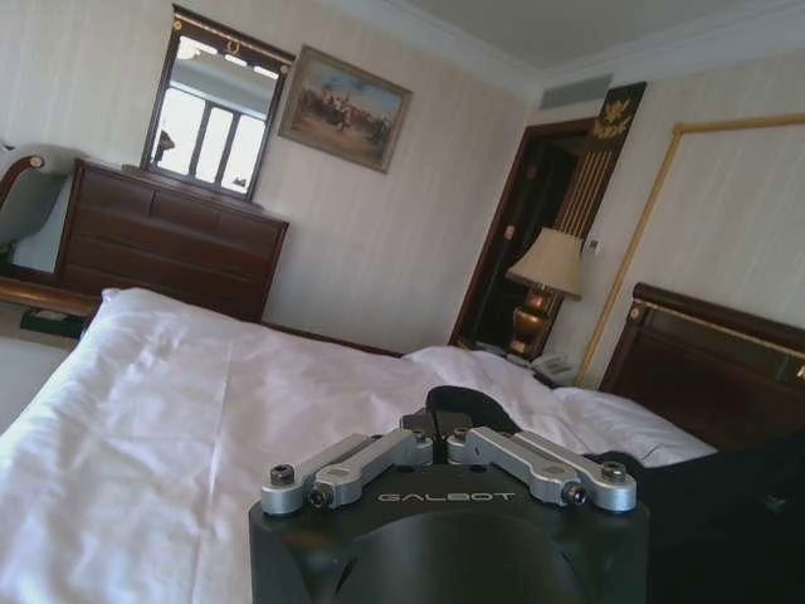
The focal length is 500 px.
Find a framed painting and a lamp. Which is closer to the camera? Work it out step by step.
Framed painting: pixel (345, 112), depth ≈ 334.2 cm
Lamp: pixel (546, 269), depth ≈ 258.7 cm
Comparison: 258.7 < 334.2
Answer: lamp
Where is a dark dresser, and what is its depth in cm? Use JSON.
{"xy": [141, 229], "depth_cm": 274.6}
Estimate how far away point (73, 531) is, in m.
0.60
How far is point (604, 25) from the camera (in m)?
2.73
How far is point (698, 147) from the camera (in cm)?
227.8
